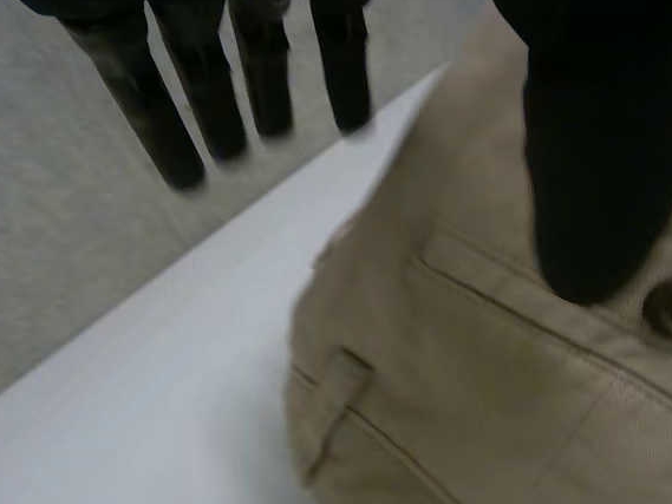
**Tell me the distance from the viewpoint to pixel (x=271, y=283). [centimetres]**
46.3 cm.

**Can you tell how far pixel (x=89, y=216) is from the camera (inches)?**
Somewhere near 21.6 in.

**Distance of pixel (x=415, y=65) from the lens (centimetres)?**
81.3 cm or so.

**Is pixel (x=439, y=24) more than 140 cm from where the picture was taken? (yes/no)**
no

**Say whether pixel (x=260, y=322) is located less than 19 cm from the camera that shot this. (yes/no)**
no

